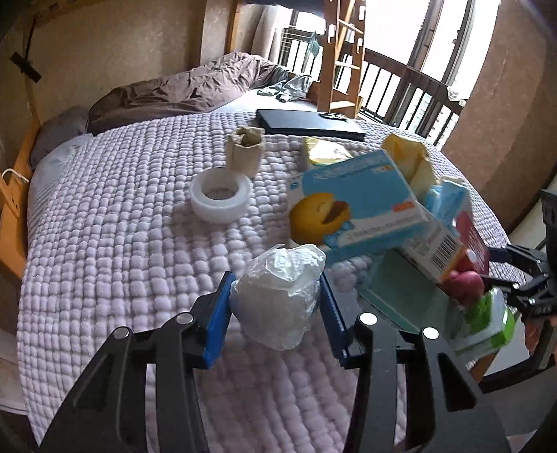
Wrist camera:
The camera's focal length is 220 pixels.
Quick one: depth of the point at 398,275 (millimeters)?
129mm
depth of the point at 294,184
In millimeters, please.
157mm
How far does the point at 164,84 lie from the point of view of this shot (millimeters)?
1200mm
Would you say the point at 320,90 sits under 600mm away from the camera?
no
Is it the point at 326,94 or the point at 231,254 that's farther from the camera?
the point at 326,94
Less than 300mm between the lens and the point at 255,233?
yes
